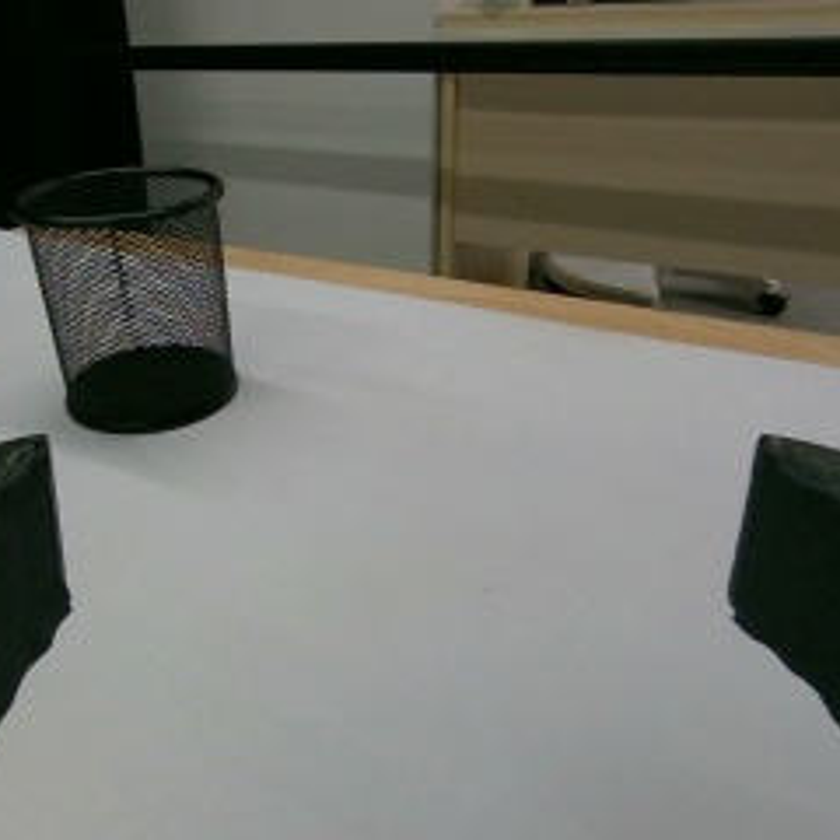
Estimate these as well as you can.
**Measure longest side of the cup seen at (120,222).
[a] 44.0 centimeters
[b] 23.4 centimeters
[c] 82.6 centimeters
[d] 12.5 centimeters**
d

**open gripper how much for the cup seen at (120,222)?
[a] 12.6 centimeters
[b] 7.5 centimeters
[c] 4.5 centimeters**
b

